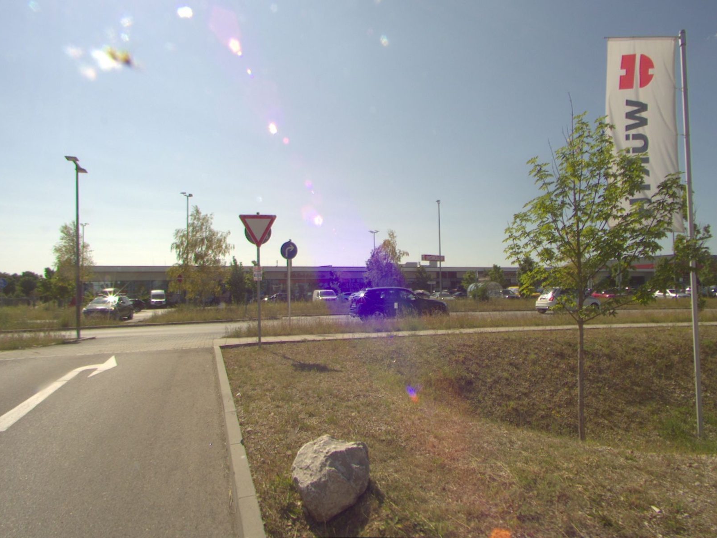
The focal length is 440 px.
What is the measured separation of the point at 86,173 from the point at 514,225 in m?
20.8

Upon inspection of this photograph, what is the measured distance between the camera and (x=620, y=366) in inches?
414

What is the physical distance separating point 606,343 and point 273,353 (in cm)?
843

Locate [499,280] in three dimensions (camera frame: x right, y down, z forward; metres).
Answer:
(21.90, 1.83, 68.44)

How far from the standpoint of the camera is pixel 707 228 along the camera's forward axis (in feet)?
62.0

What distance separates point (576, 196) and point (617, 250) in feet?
4.59

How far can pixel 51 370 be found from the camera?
748 centimetres

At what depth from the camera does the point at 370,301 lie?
60.1 feet

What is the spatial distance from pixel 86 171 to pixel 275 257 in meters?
12.2

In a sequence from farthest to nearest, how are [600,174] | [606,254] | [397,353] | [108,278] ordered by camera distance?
1. [108,278]
2. [397,353]
3. [600,174]
4. [606,254]

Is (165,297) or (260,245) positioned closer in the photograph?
(260,245)

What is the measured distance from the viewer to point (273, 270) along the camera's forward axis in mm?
77796

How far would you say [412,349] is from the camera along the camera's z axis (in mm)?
10064

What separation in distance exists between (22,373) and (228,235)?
2795 centimetres

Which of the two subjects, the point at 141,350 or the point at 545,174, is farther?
the point at 141,350

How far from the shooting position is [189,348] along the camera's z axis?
9996 millimetres

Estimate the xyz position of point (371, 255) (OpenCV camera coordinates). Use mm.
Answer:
(1281, -1225, 43387)

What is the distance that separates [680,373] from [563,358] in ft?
9.68

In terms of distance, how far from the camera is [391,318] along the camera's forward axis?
1717 centimetres

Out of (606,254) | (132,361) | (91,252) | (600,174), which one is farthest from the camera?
(91,252)

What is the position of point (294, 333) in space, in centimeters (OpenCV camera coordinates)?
(-201, 194, 1377)

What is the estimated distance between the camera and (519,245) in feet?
24.8

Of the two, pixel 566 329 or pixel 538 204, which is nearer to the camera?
pixel 538 204
